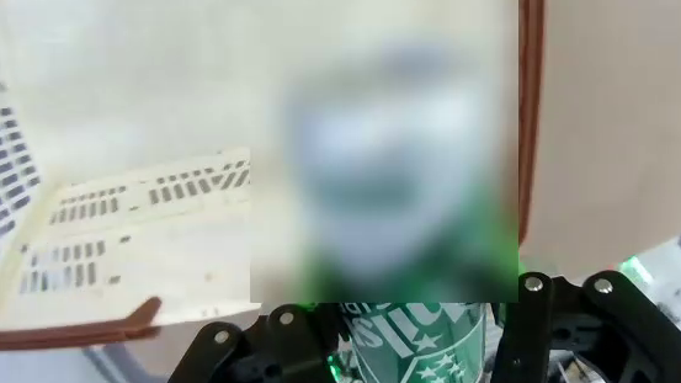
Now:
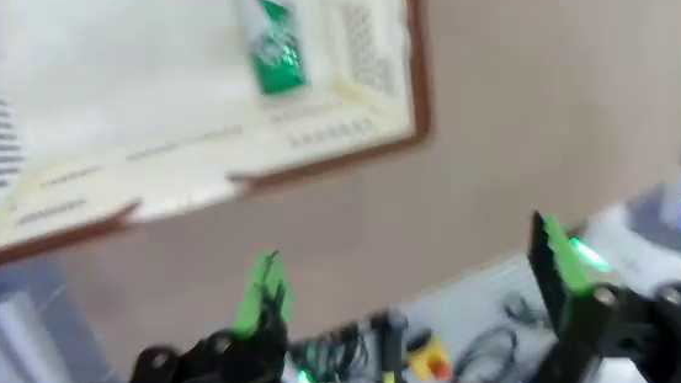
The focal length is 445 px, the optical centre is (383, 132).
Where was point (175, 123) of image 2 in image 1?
[209, 144]
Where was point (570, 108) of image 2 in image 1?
[661, 138]
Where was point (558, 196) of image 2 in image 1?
[628, 225]
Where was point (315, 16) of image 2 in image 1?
[388, 26]
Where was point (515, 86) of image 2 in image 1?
[609, 113]
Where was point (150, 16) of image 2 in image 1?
[177, 19]
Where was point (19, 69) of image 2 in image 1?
[23, 77]
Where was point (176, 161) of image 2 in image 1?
[204, 220]
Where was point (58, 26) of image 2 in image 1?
[64, 29]
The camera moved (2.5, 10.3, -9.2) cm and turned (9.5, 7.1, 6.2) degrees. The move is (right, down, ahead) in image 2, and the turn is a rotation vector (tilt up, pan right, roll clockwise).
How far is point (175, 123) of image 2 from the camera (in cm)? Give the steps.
In image 1: (209, 144)
Lens distortion: too large to triangulate
Estimated depth ~ 45.0 cm
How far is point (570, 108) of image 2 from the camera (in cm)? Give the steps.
In image 1: (661, 138)
Lens distortion: too large to triangulate
Estimated depth ~ 68.6 cm
